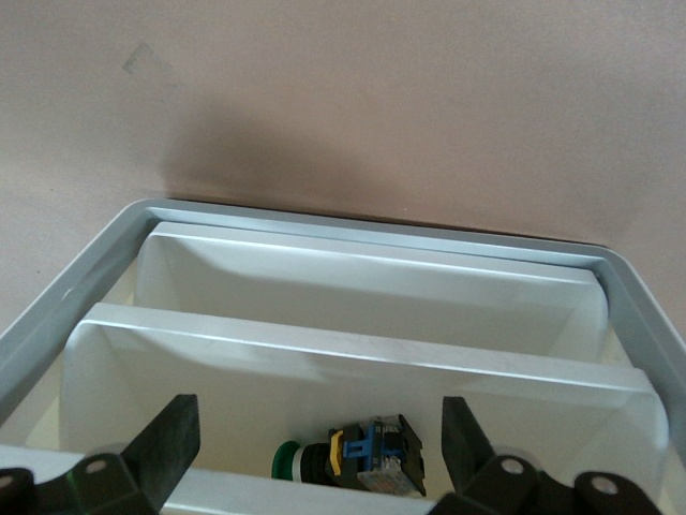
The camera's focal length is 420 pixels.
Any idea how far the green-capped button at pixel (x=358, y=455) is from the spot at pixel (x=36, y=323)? 15.7 cm
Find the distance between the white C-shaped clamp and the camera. No white C-shaped clamp visible
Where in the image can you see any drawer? (x=354, y=354)
